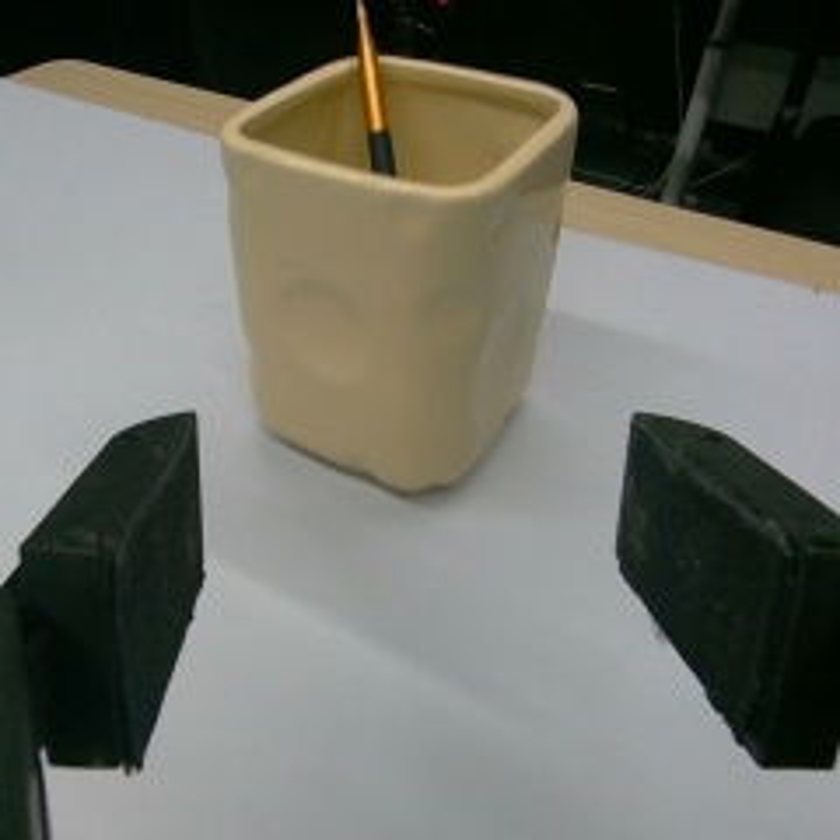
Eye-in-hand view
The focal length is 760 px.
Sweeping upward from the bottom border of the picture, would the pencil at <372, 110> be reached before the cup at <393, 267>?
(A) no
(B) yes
A
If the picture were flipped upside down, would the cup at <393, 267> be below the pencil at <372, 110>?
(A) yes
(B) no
B
